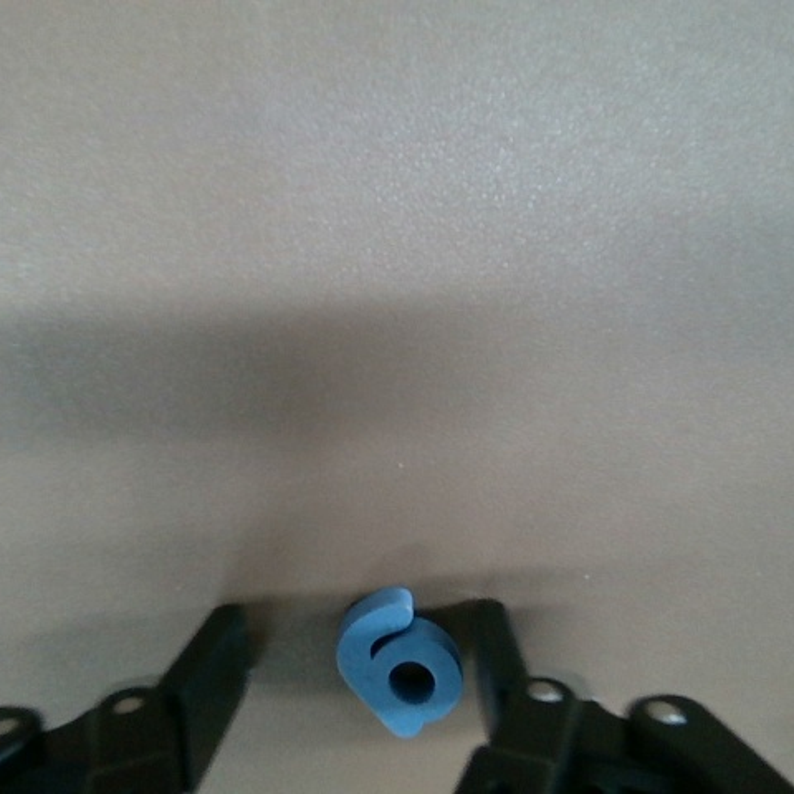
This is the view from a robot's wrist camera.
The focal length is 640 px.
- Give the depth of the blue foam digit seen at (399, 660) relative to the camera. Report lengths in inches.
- I'd estimate 5.6in.
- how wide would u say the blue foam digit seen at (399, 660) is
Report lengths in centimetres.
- 3.2cm, roughly.
